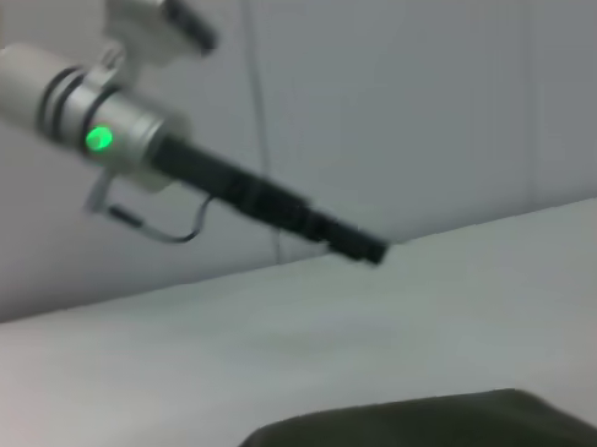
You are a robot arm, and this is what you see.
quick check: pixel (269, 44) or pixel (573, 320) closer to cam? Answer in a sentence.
Between pixel (269, 44) and pixel (573, 320), the lens is nearest to pixel (573, 320).
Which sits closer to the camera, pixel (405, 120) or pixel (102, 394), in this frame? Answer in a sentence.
Depth-wise, of pixel (405, 120) and pixel (102, 394), the nearer is pixel (102, 394).
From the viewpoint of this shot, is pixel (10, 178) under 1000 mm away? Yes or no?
Yes.
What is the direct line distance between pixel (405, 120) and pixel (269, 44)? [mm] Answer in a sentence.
distance from pixel (405, 120) to pixel (269, 44) is roughly 202 mm
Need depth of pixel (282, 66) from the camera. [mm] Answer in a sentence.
The camera is separated from pixel (282, 66) by 866 mm.
